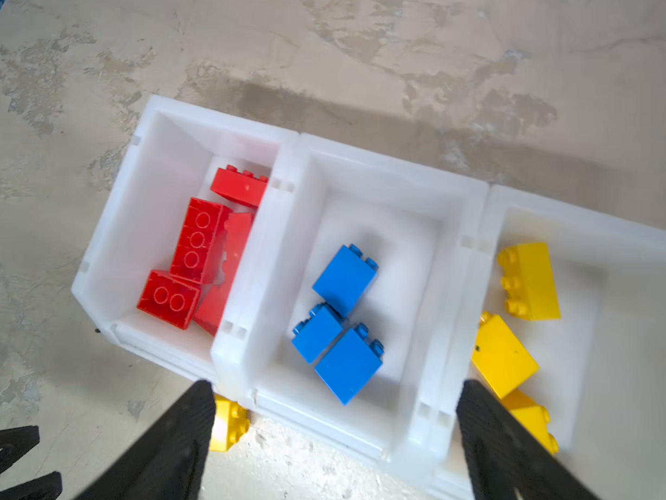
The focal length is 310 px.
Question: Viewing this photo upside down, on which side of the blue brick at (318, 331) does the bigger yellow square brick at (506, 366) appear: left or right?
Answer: left

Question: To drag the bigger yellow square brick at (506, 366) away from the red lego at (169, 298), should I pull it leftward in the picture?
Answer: no

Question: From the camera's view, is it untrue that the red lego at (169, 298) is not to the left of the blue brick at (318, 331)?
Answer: yes

